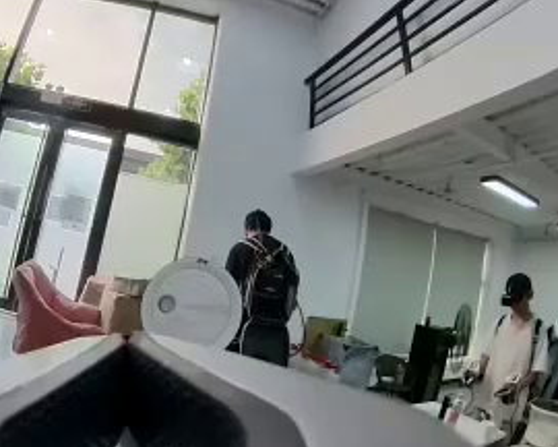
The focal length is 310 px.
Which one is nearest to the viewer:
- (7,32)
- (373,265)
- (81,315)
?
(81,315)

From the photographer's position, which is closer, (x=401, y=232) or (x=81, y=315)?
(x=81, y=315)

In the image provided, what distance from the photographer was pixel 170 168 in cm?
346.2

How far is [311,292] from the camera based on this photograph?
3940 millimetres

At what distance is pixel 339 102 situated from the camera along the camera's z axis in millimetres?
3564

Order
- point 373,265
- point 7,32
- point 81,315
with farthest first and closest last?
point 373,265
point 7,32
point 81,315

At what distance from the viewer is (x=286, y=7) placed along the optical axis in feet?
12.888

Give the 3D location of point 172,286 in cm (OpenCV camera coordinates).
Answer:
(-25.4, 16.4, 75.8)

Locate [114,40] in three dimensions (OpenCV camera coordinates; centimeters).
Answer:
(-187.3, -232.4, 313.8)

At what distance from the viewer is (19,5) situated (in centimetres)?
248.4

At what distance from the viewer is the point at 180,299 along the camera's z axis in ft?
2.520

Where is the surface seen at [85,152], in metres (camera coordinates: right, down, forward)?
(-2.102, -0.795, 2.976)

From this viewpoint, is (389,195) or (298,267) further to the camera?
(389,195)

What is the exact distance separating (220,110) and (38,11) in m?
2.800

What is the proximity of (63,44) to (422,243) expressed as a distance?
5692mm

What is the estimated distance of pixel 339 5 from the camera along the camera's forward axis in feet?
12.113

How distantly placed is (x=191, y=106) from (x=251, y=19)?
151.3cm

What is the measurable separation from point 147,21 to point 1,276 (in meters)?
3.732

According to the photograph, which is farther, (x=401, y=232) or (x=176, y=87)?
(x=401, y=232)

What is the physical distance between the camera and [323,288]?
4033 mm

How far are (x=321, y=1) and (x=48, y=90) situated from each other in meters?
3.713

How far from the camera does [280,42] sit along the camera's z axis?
3.948 meters

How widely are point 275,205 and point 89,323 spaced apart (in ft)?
7.835
